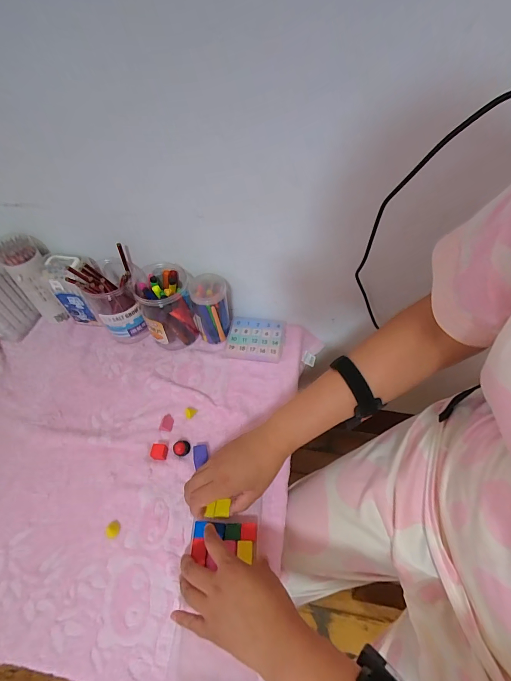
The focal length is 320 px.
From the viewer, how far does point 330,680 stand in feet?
0.856

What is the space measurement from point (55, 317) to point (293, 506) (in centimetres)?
63.6

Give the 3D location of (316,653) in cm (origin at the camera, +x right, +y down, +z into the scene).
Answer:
(5.3, 27.2, 28.1)

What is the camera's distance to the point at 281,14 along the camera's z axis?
0.679ft

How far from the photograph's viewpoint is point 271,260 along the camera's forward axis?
1.901 ft

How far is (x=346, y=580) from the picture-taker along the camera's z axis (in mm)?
458

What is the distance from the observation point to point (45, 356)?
678mm

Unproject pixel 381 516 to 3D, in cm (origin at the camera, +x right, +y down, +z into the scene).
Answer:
(16.5, 23.2, 42.4)

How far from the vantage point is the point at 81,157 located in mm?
470

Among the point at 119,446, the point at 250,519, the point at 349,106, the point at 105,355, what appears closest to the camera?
the point at 349,106

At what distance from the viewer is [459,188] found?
395 millimetres

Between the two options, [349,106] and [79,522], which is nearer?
[349,106]

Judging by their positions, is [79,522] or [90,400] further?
[90,400]

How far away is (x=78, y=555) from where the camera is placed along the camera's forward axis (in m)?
0.458

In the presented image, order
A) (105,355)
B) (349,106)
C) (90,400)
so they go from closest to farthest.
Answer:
(349,106) < (90,400) < (105,355)

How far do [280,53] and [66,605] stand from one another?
65.3 centimetres

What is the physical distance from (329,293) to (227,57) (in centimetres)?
41.7

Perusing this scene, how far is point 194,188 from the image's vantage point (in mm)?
481

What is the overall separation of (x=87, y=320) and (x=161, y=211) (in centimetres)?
33.0

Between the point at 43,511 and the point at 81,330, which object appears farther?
the point at 81,330

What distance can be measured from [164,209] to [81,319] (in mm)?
339

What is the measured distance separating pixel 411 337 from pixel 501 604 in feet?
0.844

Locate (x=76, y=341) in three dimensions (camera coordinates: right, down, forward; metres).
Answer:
(-0.386, 0.001, 0.699)
